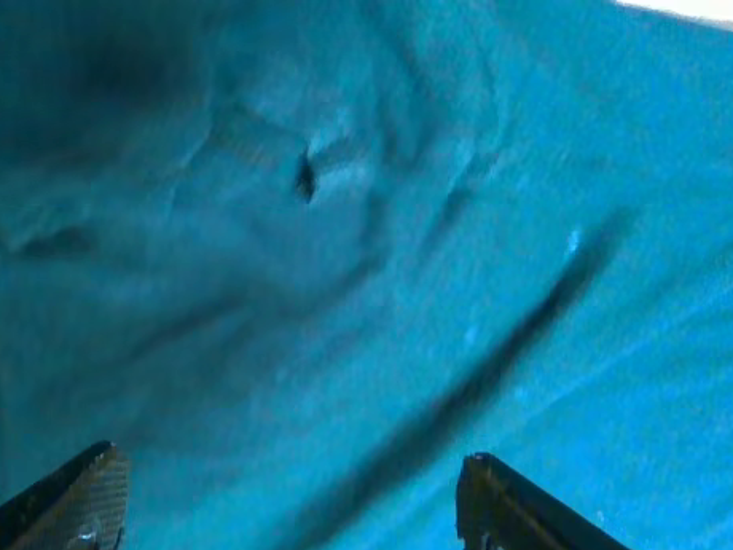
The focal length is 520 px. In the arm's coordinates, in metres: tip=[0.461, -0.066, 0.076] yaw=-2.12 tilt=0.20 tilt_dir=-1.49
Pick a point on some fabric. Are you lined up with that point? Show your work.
Fabric: at (314, 244)
Where the gripper would land: (254, 311)
Error right in the image ≈ 0.019 m
Error up in the image ≈ 0.022 m
Image right, in the arm's axes = (cos(yaw), sin(yaw)) = (cos(-2.12), sin(-2.12)) = (-0.522, -0.853)
Image up, in the arm's axes = (-sin(yaw), cos(yaw)) = (0.853, -0.522)
Move = error right × image right + error up × image up = 0.019 × (-0.522, -0.853) + 0.022 × (0.853, -0.522) = (0.009, -0.028) m
Goal = tip + move = (0.461, -0.066) + (0.009, -0.028) = (0.470, -0.094) m
Length of the move = √(0.009² + (-0.028)²) = 0.029 m
Lined up (within 0.02 m)? 0.029 ≥ 0.02, so no
